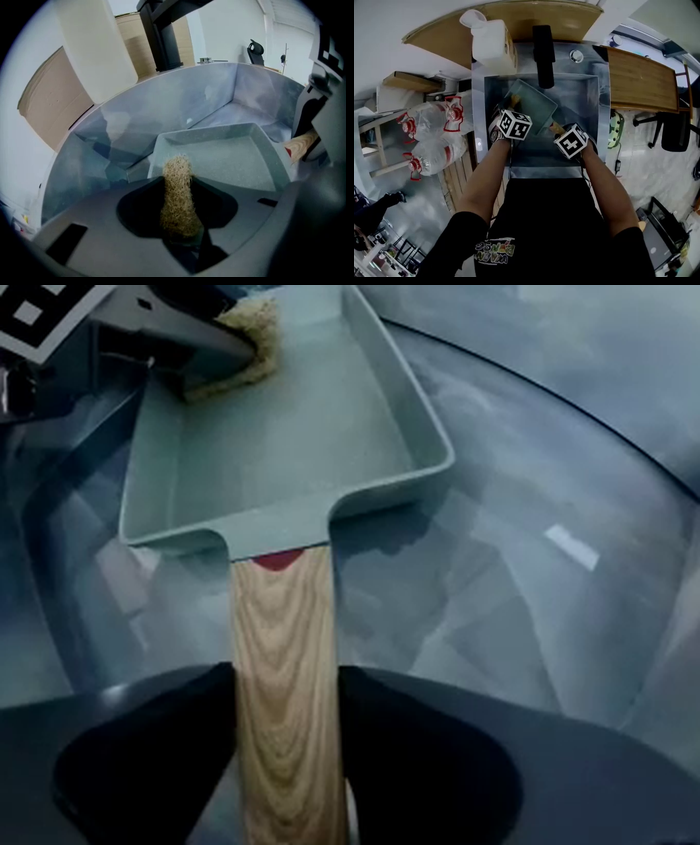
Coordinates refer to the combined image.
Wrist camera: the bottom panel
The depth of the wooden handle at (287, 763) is 86 mm.
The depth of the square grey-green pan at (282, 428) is 180 mm.
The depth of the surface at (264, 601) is 110 mm.
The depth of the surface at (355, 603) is 147 mm.
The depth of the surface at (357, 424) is 175 mm.
